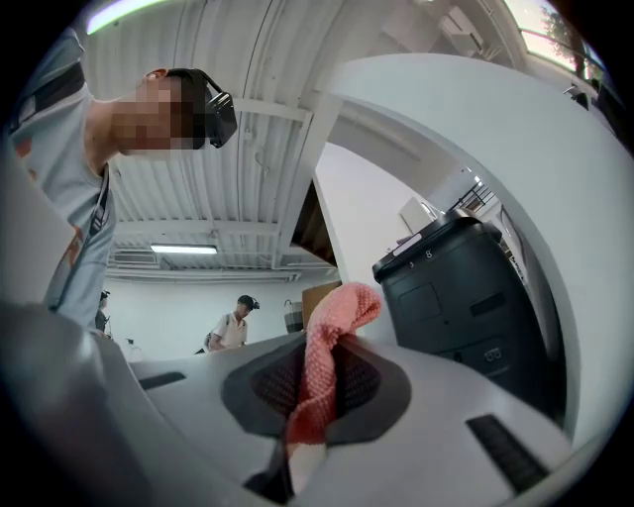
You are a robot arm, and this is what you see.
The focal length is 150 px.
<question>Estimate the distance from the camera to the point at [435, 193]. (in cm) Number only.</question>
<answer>377</answer>
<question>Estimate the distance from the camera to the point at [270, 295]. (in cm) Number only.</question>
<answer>360</answer>
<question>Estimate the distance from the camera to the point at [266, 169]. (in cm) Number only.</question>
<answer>167</answer>
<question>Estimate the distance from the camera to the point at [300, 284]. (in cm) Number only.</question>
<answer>403</answer>
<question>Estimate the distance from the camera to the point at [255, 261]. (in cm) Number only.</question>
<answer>351</answer>
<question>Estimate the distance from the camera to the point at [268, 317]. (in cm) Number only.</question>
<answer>328</answer>
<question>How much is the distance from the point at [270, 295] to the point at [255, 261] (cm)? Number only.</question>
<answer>93</answer>
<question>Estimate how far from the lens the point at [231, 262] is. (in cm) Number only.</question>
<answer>334</answer>
